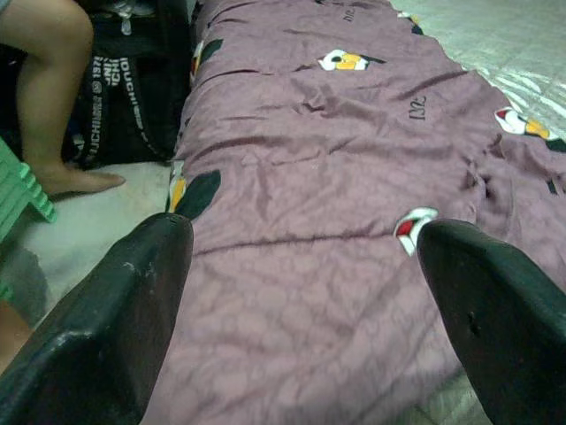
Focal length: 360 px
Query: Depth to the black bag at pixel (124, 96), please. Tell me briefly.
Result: 0.960 meters or so.
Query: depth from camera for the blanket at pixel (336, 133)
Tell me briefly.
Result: Maybe 0.457 meters.
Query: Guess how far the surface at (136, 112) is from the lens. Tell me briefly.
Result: About 0.986 meters.
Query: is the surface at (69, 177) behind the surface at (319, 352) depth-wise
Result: Yes
